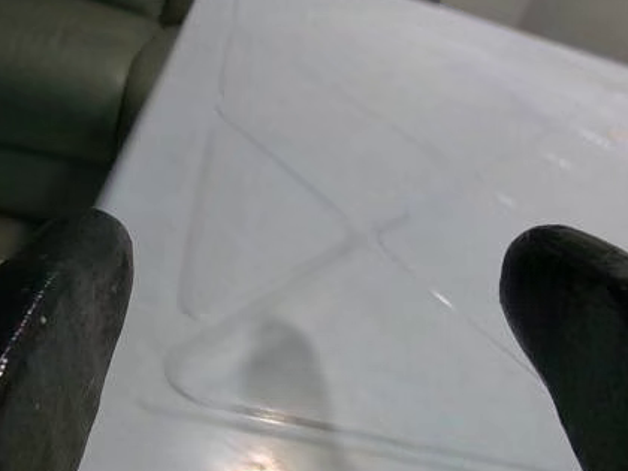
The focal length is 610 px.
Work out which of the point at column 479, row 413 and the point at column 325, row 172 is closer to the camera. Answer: the point at column 479, row 413
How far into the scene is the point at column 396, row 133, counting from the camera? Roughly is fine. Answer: approx. 36 centimeters
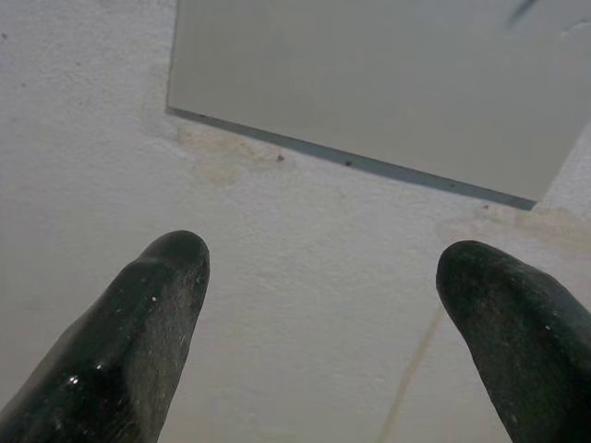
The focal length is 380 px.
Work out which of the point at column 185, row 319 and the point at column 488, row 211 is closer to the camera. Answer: the point at column 185, row 319
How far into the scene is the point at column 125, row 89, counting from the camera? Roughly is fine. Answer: approx. 27 centimeters
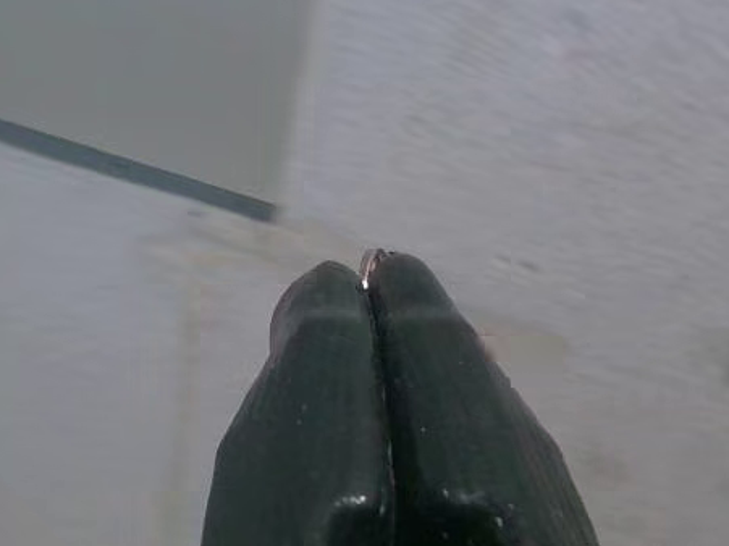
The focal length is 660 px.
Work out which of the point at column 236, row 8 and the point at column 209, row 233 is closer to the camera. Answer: the point at column 236, row 8
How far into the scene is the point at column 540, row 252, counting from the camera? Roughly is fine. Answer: approx. 24 centimeters
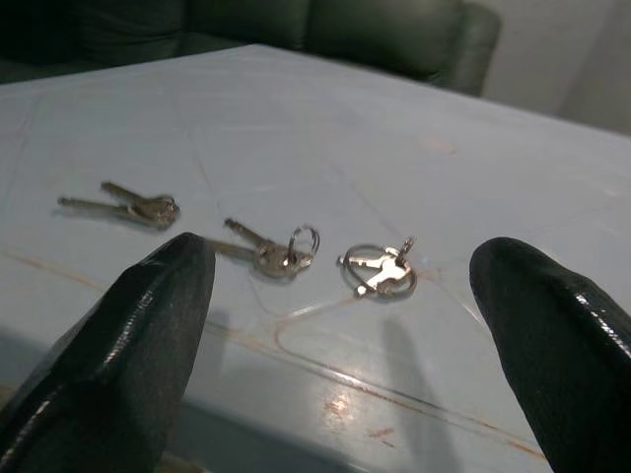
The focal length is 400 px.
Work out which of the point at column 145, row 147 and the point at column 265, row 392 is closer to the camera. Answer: the point at column 265, row 392
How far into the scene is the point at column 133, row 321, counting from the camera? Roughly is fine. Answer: approx. 6 centimeters
